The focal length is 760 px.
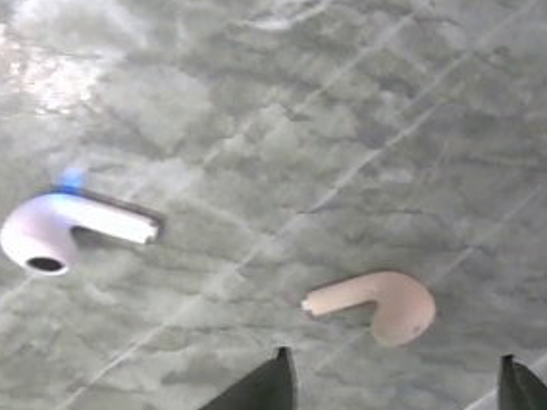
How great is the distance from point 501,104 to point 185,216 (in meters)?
0.08

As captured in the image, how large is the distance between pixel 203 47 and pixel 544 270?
97 mm

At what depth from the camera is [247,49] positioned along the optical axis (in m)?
0.17

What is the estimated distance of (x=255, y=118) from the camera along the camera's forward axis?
17.3 cm

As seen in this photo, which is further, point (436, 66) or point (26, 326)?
point (26, 326)

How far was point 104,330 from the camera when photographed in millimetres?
194

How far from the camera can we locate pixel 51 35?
0.555 feet

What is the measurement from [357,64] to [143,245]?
0.07 m

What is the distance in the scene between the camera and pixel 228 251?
185 millimetres

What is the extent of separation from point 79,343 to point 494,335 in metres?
0.10

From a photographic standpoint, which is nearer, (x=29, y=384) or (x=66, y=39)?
(x=66, y=39)

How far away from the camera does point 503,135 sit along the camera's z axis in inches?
6.78

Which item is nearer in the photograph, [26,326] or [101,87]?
[101,87]

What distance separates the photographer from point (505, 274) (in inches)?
7.27

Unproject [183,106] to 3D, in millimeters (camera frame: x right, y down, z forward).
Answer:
(-19, -21, 173)

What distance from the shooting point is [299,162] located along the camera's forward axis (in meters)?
0.18

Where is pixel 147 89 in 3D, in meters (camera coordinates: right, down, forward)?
(-0.026, -0.024, 0.172)

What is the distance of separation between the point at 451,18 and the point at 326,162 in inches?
1.66

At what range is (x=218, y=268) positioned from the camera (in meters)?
0.19

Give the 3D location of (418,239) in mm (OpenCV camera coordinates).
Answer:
(35, 8, 182)

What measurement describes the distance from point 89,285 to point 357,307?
0.210 ft
